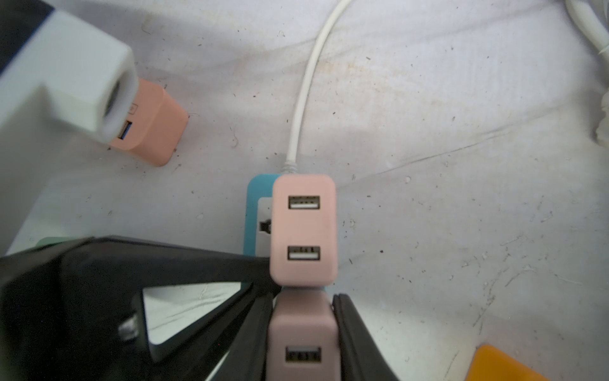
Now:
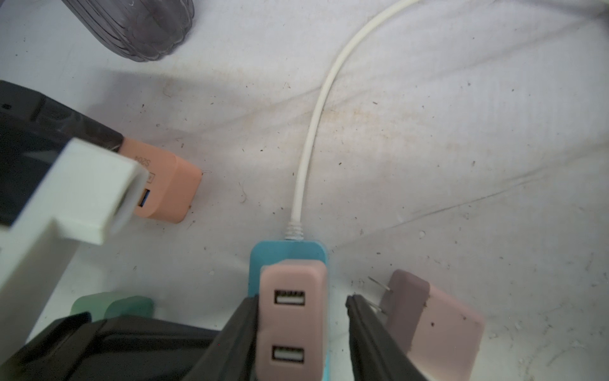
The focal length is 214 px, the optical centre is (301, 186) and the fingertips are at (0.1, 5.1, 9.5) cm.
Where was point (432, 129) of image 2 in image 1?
[419, 86]
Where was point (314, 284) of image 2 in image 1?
[329, 189]
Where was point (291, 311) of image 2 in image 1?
[306, 214]
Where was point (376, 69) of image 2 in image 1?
[370, 26]
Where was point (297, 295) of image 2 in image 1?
[311, 202]
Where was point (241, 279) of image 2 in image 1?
[234, 222]
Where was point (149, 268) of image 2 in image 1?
[128, 212]
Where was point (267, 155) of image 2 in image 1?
[260, 101]
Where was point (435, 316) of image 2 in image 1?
[416, 250]
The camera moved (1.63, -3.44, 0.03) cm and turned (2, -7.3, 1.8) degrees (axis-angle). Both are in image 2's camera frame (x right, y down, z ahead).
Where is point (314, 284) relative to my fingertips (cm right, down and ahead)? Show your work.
Same point in image 1: (329, 189)
Lens distortion: small
Without the rotation = (329, 189) rotated by (-2, 7.3, -1.8) degrees = (358, 195)
Disparity in y = 195 − 284 = -89 px
Pixels from centre = 195 − 186 = 9 px
Depth = (focal length × move down − pixels from centre × move ahead) / disparity = (214 × (-3.44) − 9 × 0.03) / (-89) = (-736.16 − 0.27) / (-89) = -736.43 / (-89) = 8.3 cm
Right of the camera ≈ 0.5 cm
Down from the camera ≈ 3.5 cm
From the fingertips = (right, down, depth) − fingertips = (0.5, 3.5, 8.3) − (0.1, 5.1, 9.5) = (0.4, -1.6, -1.2) cm
Is that point where the fingertips would close? no
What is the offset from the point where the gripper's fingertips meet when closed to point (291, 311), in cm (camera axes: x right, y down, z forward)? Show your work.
Same point in image 1: (306, 214)
Lens distortion: small
Without the rotation = (306, 214) rotated by (-2, 7.3, -1.8) degrees = (335, 221)
Disparity in y = 221 − 311 = -90 px
Pixels from centre = 221 − 186 = 35 px
Depth = (focal length × move down − pixels from centre × move ahead) / disparity = (214 × (-3.44) − 35 × 0.03) / (-90) = (-736.16 − 1.05) / (-90) = -737.21 / (-90) = 8.2 cm
Right of the camera ≈ -0.4 cm
Down from the camera ≈ 4.5 cm
From the fingertips = (right, down, depth) − fingertips = (-0.4, 4.5, 8.2) − (0.1, 5.1, 9.5) = (-0.5, -0.6, -1.3) cm
Is that point where the fingertips would close? maybe
